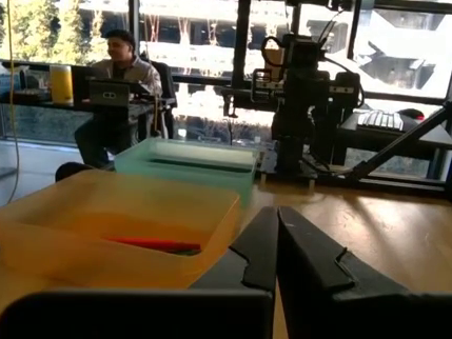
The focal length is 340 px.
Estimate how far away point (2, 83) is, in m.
2.040
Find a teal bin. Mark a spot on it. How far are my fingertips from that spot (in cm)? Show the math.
Where the fingertips would meet: pixel (278, 223), depth ~ 11.0 cm
Teal bin: pixel (139, 159), depth ~ 69.7 cm
Ahead = object depth - fingertip depth = 69.7 - 11.0 = 58.7 cm
Right of the fingertips ~ -22.9 cm
Down from the fingertips ~ -2.8 cm
Total distance = sqrt(ahead**2 + right**2 + down**2) = sqrt(58.7**2 + (-22.9)**2 + (-2.8)**2) = 63.1 cm
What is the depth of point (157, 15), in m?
3.114
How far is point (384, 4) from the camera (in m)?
2.908
